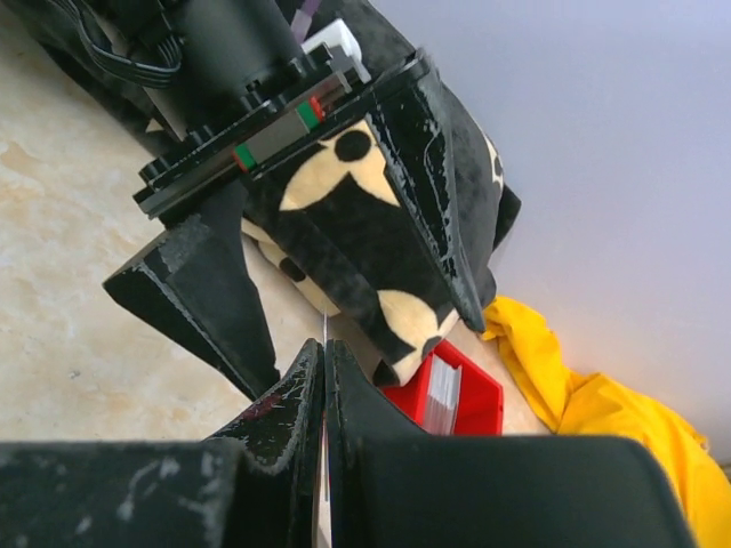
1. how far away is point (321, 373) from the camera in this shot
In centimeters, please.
I'd say 11.4 centimeters.
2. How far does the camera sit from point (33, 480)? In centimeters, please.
3.1 centimeters.
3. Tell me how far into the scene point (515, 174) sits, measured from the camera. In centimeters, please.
I'd estimate 72.2 centimeters.
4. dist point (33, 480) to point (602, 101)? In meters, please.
Straight line: 0.724 meters.
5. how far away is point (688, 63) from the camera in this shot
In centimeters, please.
58.5 centimeters or so.
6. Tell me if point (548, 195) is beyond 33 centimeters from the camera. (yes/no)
Yes
